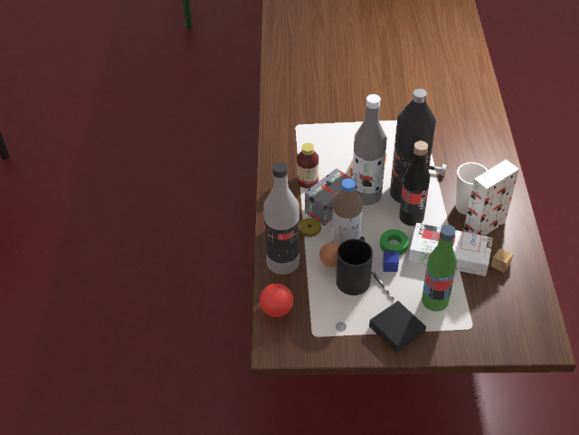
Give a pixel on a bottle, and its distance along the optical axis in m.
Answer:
(369, 154), 1.913 m

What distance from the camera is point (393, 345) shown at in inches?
68.47

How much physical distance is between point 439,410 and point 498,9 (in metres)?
2.05

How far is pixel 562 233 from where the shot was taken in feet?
9.12

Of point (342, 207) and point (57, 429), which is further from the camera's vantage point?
point (57, 429)

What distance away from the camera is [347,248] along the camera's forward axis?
6.044 feet

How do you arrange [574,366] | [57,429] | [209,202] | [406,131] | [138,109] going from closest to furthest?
[574,366] < [406,131] < [57,429] < [209,202] < [138,109]

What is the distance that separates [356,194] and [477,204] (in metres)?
0.28

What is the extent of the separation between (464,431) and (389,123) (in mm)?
870

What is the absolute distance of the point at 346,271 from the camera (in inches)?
70.70

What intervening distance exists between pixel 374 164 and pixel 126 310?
3.438ft

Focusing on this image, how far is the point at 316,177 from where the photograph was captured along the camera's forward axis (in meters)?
2.06

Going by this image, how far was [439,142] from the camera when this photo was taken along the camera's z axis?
2.19 meters

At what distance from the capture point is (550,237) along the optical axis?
108.97 inches

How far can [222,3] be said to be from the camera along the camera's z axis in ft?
12.31

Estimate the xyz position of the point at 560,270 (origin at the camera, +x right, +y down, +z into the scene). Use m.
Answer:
(0.870, 0.170, 2.673)

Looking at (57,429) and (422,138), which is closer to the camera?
(422,138)

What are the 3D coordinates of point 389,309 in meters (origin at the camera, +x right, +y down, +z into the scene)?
(0.215, 0.197, 1.789)
